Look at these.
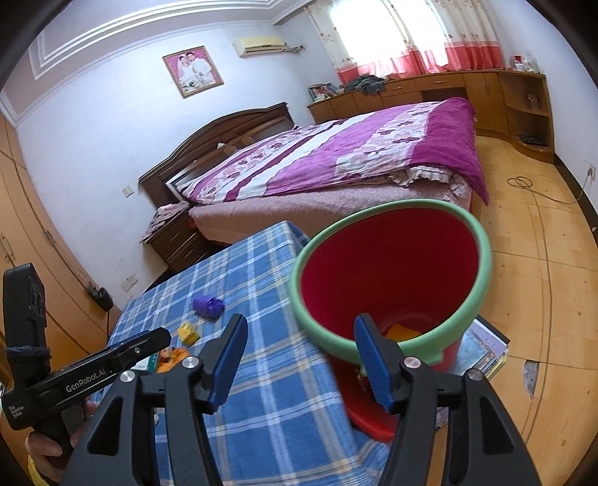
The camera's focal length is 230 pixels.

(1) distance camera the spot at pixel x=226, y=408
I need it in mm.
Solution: 209 millimeters
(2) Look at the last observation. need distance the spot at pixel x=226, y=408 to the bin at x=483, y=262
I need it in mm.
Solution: 309 millimeters
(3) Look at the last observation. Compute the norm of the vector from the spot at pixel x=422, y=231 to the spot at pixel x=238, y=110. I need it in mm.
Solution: 2720 millimeters
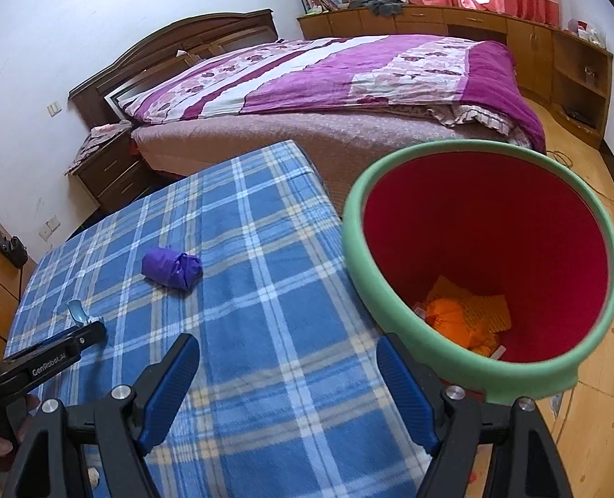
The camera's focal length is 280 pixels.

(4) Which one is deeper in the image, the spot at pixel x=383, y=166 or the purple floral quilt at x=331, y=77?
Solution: the purple floral quilt at x=331, y=77
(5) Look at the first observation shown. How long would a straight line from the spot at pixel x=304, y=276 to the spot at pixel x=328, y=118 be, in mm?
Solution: 3364 millimeters
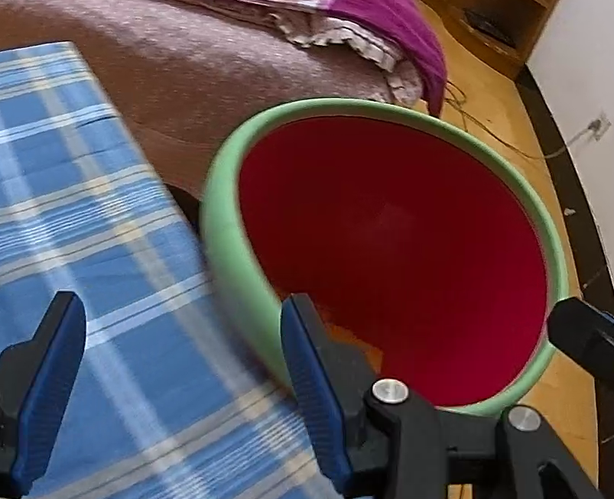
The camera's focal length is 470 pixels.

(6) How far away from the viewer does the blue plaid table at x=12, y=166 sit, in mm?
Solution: 237 millimeters
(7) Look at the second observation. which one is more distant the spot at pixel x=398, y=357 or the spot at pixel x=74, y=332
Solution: the spot at pixel x=74, y=332
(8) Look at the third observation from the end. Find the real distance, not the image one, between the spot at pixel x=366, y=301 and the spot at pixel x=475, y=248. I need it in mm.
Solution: 252 millimeters
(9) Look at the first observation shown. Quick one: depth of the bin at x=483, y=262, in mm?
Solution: 169 millimeters
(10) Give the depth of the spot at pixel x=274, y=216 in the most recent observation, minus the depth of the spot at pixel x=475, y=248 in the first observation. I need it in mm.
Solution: 185 millimeters
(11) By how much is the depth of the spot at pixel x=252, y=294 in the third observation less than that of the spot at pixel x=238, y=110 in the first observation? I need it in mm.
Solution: 2011 millimeters
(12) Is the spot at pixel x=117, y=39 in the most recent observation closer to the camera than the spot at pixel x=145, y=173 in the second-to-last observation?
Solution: yes
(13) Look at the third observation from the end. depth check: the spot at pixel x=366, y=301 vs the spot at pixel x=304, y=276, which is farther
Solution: the spot at pixel x=366, y=301
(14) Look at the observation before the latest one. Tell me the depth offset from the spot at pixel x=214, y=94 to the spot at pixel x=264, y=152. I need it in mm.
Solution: -735 millimeters
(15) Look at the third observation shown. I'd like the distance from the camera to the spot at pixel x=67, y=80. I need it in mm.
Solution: 300 millimeters
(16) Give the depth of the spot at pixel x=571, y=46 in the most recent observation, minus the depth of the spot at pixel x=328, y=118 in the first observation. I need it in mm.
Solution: -1242 millimeters
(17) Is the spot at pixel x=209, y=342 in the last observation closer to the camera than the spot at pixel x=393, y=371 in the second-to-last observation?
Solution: no
